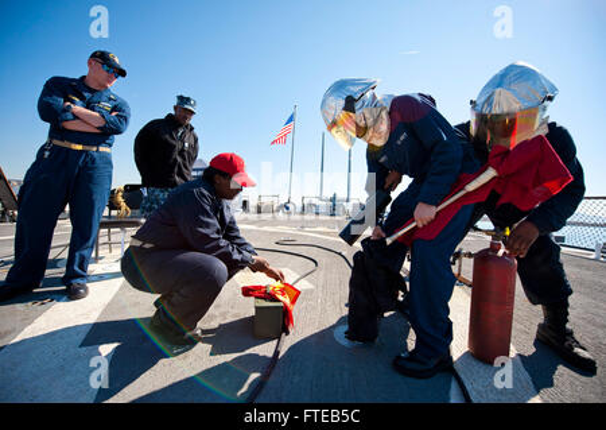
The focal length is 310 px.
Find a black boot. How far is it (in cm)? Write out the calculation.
Position in the image: (563, 337)
Edges: (542, 306), (591, 374)
Size in the image = √((591 - 542)² + (374 - 306)²) = 84 px
True size ≈ 35.7 cm
Distance from the camera = focal length × true size / size in the image = 310 × 35.7 / 84 = 131.8 cm
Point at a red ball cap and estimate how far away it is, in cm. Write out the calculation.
Position in the image: (232, 167)
Edges: (216, 155), (255, 185)
Size in the image = √((255 - 216)² + (185 - 155)²) = 49 px
True size ≈ 23.6 cm
Distance from the camera = focal length × true size / size in the image = 310 × 23.6 / 49 = 149.3 cm
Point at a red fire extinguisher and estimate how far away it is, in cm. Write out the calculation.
Position in the image: (492, 302)
Edges: (488, 363), (496, 235)
Size in the image = √((496 - 488)² + (363 - 235)²) = 128 px
True size ≈ 49.2 cm
Distance from the camera = focal length × true size / size in the image = 310 × 49.2 / 128 = 119.2 cm
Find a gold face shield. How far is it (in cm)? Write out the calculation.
Position in the image: (505, 127)
Edges: (470, 131), (540, 121)
Size in the image = √((540 - 470)² + (131 - 121)²) = 71 px
True size ≈ 29.0 cm
Distance from the camera = focal length × true size / size in the image = 310 × 29.0 / 71 = 126.6 cm
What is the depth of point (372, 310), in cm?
132.6
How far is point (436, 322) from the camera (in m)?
1.181
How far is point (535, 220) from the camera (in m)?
1.198
